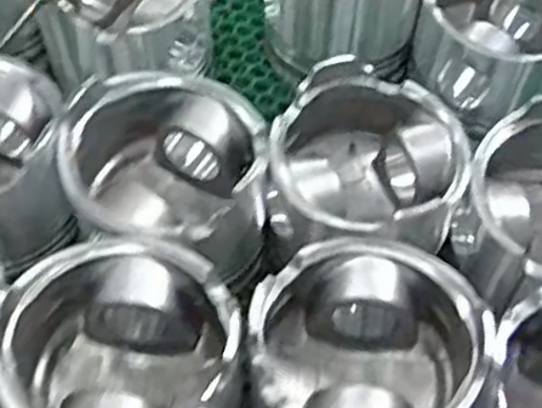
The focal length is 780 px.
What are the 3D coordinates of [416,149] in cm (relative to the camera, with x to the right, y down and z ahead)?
(7.0, -2.6, 37.3)

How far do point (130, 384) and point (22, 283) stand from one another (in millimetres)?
71

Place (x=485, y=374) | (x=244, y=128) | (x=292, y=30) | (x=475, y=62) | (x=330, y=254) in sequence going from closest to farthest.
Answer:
1. (x=485, y=374)
2. (x=330, y=254)
3. (x=244, y=128)
4. (x=475, y=62)
5. (x=292, y=30)

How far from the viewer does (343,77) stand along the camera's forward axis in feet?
1.242

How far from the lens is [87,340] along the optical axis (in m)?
0.357

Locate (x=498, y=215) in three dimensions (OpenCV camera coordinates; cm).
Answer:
(10.3, 0.5, 35.0)

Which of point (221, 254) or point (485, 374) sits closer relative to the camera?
point (485, 374)

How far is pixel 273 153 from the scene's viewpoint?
0.360 m

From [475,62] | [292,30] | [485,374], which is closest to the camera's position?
[485,374]

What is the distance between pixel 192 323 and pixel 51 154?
3.81 inches

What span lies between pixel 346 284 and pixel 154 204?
95 millimetres

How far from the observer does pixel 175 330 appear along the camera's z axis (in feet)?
1.133

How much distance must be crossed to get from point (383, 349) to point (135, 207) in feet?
0.431

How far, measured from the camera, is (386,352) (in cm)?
36.0

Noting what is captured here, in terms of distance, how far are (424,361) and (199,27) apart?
8.71 inches

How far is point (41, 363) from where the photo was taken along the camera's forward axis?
1.127 ft

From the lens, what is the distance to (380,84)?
14.97 inches

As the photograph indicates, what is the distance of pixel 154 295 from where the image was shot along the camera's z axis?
33.4cm

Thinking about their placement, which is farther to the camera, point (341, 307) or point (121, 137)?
point (121, 137)

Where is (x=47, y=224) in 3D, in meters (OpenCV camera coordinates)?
(-0.107, 0.010, 0.380)

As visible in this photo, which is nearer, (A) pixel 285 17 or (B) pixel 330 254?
(B) pixel 330 254

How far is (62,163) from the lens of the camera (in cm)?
35.2

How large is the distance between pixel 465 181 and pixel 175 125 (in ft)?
0.454
